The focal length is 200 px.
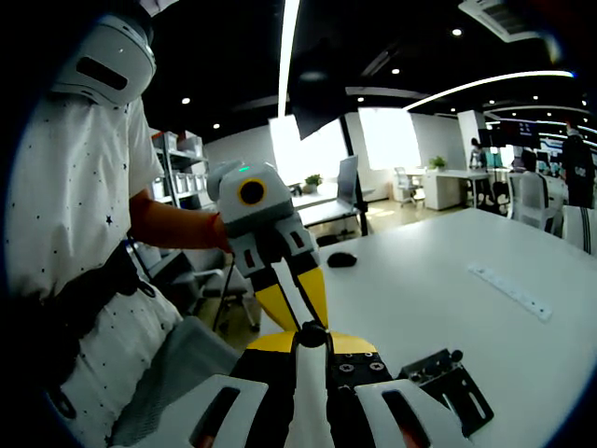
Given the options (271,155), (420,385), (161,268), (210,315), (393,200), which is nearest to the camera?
(420,385)

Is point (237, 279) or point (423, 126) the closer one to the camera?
point (237, 279)

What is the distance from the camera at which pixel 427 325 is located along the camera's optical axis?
0.310 m

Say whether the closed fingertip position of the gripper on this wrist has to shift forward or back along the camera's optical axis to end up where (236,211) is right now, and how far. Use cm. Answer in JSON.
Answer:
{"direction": "forward", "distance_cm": 5.6}

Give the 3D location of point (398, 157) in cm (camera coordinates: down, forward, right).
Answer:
(-199.2, 424.3, 224.6)

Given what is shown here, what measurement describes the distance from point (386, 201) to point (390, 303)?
4582mm

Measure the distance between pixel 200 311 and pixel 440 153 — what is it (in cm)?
619.9

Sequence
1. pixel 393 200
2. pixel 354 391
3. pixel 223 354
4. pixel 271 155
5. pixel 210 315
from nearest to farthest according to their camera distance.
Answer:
pixel 354 391 → pixel 223 354 → pixel 210 315 → pixel 271 155 → pixel 393 200

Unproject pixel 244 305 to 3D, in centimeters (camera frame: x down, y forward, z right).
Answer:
(56.6, 152.8, -52.6)

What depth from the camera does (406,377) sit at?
0.640 feet

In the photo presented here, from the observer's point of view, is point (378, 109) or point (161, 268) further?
point (378, 109)

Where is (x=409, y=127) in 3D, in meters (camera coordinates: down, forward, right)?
(-2.860, 4.062, 2.617)

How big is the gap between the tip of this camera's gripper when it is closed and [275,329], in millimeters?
320

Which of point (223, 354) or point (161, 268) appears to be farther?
point (161, 268)

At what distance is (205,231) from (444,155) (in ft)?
19.901

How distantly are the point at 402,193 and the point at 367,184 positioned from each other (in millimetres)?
857

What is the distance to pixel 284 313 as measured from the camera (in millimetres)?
153

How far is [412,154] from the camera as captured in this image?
4.236 metres

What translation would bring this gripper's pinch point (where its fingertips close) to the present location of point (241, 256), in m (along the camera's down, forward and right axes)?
(-0.044, 0.060, -0.069)

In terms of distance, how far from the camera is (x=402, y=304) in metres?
0.390

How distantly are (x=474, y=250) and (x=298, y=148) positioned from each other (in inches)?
157.14

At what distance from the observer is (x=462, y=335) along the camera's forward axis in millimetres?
251

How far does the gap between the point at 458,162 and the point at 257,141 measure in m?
5.555

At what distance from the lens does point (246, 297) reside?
5.533ft

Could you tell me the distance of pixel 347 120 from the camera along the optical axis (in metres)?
3.981

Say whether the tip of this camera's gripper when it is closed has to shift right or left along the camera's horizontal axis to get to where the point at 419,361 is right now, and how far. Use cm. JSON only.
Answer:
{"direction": "right", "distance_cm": 15.4}

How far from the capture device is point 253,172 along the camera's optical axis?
0.179 m
